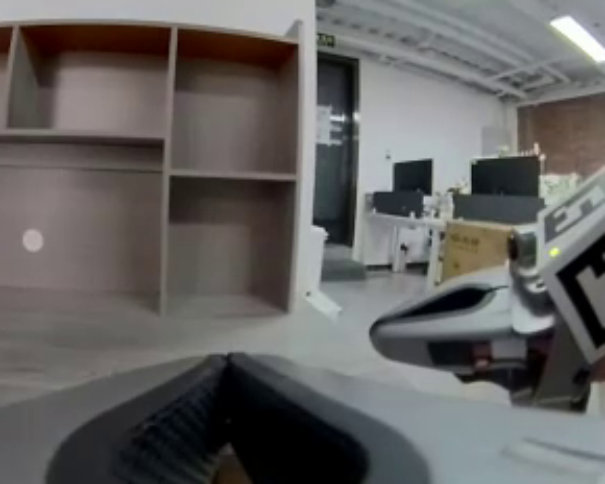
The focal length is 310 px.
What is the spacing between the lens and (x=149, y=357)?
1.322 ft

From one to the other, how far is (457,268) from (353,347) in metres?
2.068

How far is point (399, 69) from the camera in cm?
376.7

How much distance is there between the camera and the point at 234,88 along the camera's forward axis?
25.24 inches

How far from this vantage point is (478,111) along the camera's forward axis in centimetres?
436.1

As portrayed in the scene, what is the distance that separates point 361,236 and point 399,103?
175.0 cm

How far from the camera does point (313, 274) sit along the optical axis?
1271 millimetres

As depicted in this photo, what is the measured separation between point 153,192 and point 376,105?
3.705 metres

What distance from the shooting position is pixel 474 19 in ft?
9.320

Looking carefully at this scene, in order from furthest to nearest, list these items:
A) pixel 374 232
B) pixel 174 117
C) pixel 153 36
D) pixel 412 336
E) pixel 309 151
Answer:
pixel 374 232 > pixel 309 151 > pixel 174 117 > pixel 153 36 > pixel 412 336

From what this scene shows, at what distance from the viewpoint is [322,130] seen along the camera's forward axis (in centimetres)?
364.6

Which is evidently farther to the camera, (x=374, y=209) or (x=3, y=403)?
(x=374, y=209)

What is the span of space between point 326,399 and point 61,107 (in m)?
0.732

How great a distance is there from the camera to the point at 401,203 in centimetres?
327.1

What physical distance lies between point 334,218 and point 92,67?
137.46 inches

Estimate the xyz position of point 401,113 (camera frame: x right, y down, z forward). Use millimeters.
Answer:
(1308, -1584, 3869)

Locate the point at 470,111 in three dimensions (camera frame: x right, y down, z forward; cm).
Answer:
(250.6, -179.4, 429.7)

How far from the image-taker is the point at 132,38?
18.69 inches

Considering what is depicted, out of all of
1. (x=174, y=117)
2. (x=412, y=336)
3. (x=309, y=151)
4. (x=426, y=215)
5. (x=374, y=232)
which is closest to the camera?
(x=412, y=336)

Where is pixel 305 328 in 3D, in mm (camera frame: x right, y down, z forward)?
(9, 160, 587)

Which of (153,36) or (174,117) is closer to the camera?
(153,36)

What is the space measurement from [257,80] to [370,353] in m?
0.602
